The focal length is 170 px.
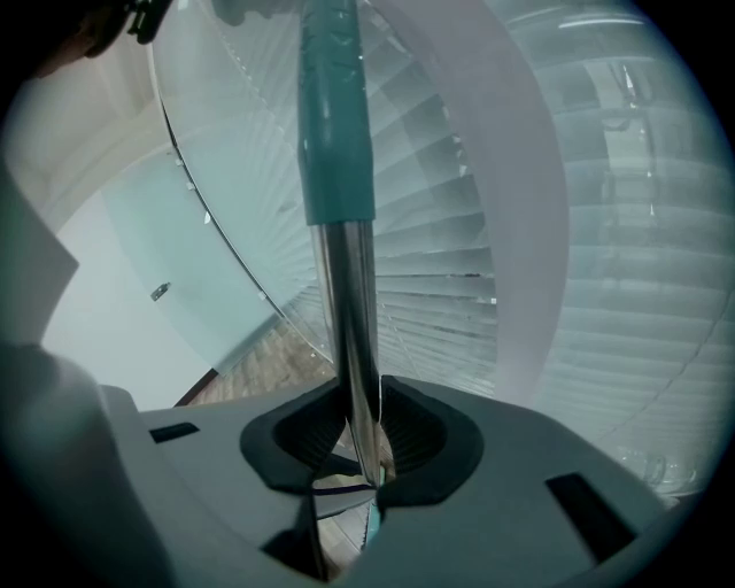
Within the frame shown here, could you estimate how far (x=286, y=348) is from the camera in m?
1.253

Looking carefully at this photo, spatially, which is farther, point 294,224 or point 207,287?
point 207,287

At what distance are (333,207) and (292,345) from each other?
138.6 centimetres

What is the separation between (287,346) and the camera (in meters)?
1.276

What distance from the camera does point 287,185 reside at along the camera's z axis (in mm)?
187

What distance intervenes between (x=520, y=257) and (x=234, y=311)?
2.079 meters

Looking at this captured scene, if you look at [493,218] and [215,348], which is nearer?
[493,218]

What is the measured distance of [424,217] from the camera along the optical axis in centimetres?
11.3

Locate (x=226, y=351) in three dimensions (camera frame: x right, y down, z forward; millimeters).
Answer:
(-1467, 640, 1499)

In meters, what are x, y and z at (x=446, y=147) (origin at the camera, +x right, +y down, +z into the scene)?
(0.043, -0.077, 0.073)

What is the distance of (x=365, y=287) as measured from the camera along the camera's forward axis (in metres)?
0.080

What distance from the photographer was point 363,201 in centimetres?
7.5

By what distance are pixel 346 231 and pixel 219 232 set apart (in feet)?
6.701

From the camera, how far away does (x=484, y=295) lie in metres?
0.125

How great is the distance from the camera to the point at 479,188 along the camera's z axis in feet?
0.256

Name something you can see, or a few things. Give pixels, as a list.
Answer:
- blue-green grip (335, 116)
- broom (350, 346)

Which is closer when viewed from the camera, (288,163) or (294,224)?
(288,163)

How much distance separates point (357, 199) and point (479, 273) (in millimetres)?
101
